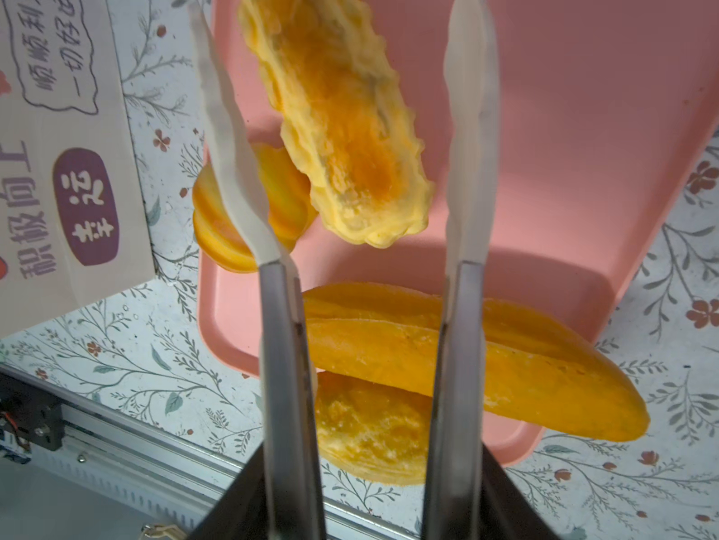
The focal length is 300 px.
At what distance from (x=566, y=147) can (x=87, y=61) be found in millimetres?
295

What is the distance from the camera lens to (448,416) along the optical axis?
66 millimetres

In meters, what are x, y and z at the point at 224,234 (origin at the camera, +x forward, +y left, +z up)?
(0.173, 0.075, 0.019)

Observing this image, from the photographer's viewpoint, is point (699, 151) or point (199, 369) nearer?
point (699, 151)

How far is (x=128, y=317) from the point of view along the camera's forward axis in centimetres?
28.7

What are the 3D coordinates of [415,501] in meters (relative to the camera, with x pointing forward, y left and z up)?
(0.271, -0.050, -0.191)

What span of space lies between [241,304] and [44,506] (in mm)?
453

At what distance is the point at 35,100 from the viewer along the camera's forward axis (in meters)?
0.176

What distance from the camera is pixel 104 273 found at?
8.73 inches

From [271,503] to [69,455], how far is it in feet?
1.521

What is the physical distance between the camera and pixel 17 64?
0.168 metres

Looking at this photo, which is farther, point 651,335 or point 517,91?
point 651,335

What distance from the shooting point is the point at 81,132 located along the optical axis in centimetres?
19.8

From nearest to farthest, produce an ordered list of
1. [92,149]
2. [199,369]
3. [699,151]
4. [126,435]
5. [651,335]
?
1. [699,151]
2. [651,335]
3. [92,149]
4. [199,369]
5. [126,435]

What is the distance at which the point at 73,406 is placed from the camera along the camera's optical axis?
349mm

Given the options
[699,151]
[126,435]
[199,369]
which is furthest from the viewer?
[126,435]

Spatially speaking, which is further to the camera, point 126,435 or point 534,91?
point 126,435

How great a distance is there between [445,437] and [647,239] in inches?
6.64

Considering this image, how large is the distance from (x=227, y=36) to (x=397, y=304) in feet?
0.599

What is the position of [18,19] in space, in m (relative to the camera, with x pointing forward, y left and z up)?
(0.166, 0.180, 0.124)

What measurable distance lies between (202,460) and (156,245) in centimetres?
21.3

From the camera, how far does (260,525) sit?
0.224 ft

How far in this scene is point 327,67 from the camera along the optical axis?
0.137 m
